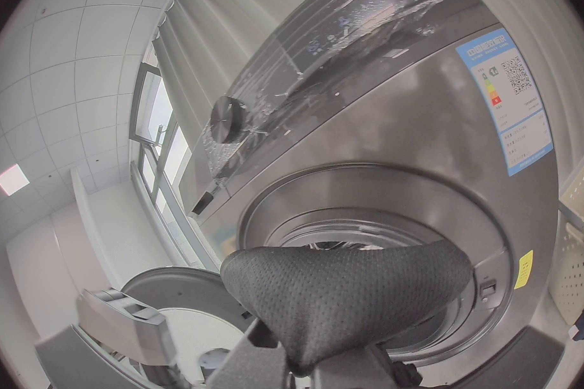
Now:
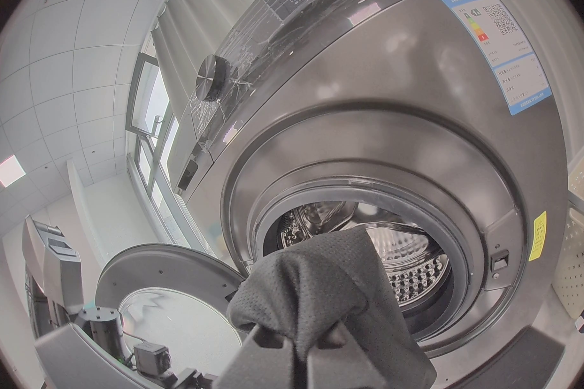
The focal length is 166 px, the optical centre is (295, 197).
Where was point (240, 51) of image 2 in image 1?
[256, 97]
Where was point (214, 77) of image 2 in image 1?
[230, 122]
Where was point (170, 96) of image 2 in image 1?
[174, 107]
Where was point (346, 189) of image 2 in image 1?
[356, 233]
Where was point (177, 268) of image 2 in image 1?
[195, 290]
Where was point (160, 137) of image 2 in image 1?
[164, 145]
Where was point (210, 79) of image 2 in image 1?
[226, 121]
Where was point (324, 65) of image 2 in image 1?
[340, 125]
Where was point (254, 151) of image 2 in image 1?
[271, 193]
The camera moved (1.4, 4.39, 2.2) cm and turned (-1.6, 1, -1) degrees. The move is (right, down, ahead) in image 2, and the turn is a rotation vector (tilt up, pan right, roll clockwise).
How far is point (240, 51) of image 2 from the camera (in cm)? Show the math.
Same point in image 1: (256, 97)
Lens distortion: too large to triangulate
Depth by eye ~ 14.1 cm
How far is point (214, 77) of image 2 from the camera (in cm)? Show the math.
Same point in image 1: (230, 122)
Lens distortion: too large to triangulate
Depth by eye ~ 15.5 cm
